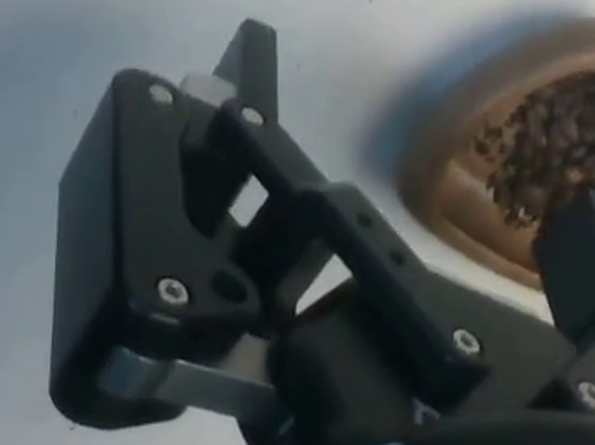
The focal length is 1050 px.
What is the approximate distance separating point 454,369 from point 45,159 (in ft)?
0.644

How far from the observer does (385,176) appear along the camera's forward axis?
0.324 m

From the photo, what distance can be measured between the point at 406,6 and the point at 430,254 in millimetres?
84

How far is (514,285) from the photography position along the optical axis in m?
0.348

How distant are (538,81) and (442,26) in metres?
0.032

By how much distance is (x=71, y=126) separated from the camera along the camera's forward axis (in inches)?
12.17

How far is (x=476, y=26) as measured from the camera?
0.299 m

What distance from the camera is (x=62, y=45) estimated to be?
0.970 feet

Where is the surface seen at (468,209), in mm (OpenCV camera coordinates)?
(52, -4, 320)

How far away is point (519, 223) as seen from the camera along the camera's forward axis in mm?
328

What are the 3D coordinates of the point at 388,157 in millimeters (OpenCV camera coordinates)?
(28, -20, 320)

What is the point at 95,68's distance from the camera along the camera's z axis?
0.983ft

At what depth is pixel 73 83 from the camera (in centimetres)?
30.2

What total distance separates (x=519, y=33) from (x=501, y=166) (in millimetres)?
41

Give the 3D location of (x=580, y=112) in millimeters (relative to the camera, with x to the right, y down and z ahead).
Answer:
(82, -31, 308)

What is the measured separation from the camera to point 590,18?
300mm

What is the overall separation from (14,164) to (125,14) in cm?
5.9

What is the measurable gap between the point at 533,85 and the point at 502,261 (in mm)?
65
